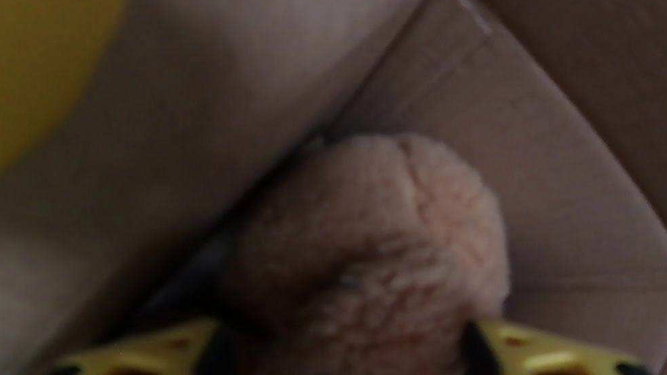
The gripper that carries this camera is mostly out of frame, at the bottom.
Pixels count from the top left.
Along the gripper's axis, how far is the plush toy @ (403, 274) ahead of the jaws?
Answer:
Still 1.1 cm.
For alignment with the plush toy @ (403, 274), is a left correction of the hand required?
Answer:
No.
